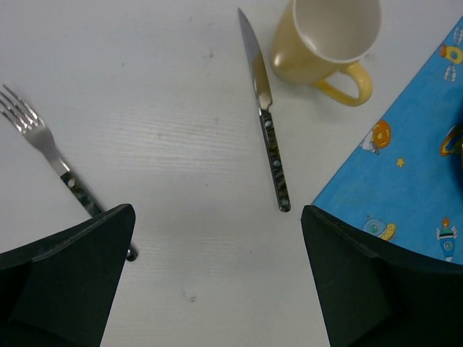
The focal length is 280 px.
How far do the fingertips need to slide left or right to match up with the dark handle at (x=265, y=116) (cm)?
4.6 cm right
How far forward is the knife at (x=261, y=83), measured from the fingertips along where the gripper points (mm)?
approx. 203 mm
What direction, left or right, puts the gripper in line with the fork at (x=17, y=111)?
left
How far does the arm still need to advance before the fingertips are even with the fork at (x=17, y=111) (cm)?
approx. 15.0 cm
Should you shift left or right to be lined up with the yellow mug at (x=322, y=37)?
right
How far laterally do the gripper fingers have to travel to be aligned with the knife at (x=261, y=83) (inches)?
1.6 in right
